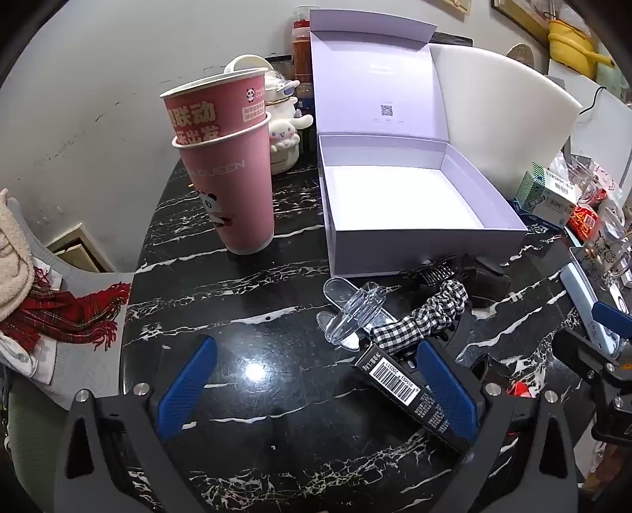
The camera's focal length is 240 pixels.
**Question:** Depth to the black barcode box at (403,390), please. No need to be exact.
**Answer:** about 12 centimeters

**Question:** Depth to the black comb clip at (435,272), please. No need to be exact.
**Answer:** about 20 centimeters

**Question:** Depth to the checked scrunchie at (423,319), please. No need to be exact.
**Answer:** about 16 centimeters

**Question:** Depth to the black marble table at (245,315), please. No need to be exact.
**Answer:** about 21 centimeters

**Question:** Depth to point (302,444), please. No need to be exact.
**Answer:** about 14 centimeters

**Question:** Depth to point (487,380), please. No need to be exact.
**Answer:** about 12 centimeters

